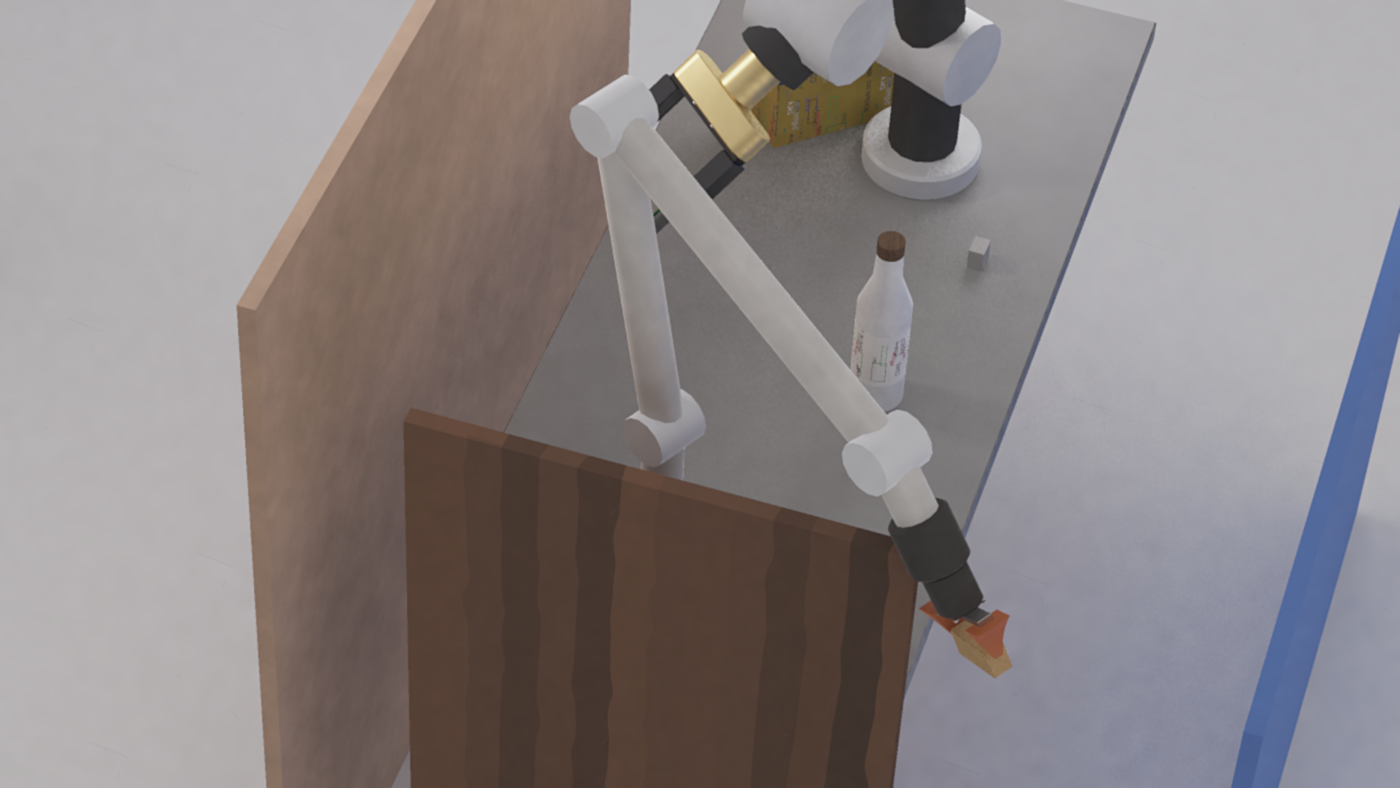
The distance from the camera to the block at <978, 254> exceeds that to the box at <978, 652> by 0.66 m.
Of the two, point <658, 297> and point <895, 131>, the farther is point <895, 131>.
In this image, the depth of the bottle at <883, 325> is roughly 4.21 m.
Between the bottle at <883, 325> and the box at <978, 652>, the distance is 0.54 m.
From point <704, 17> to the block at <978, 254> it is 1.55 m.
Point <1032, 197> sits 4.56 m from the camera.
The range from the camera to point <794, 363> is 3.74 m.
